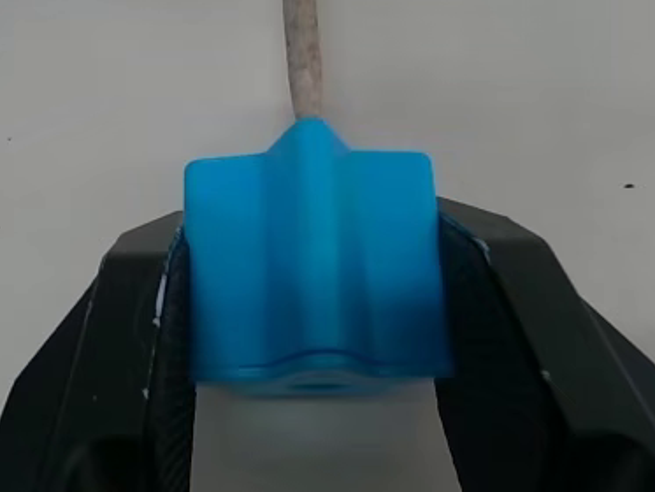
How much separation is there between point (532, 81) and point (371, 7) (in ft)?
0.092

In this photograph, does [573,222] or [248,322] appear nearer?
[248,322]

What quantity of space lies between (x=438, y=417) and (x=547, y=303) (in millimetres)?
29

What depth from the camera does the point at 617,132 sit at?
0.108m

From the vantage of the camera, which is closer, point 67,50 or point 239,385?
point 239,385

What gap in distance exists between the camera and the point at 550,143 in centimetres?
10.7

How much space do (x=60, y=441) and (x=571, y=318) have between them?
4.7 centimetres

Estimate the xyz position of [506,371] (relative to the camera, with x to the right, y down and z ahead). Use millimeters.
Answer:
(17, 12, 69)

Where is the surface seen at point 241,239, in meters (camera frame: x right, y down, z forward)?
(-0.010, -0.001, 0.082)

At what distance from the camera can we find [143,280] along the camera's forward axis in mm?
71

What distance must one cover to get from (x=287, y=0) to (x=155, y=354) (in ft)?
0.209

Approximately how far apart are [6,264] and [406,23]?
2.88 inches

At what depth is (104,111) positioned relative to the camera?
0.348ft

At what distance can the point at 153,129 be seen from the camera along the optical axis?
4.14 inches

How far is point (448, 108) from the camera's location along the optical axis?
0.353 ft

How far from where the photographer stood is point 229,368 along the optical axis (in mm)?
78

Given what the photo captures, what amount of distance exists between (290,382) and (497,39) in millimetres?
66

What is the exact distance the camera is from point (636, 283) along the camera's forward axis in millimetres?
102

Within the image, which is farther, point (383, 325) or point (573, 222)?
point (573, 222)

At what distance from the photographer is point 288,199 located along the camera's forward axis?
0.080 meters

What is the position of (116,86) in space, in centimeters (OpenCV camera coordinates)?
(-3.4, -2.6, 10.7)
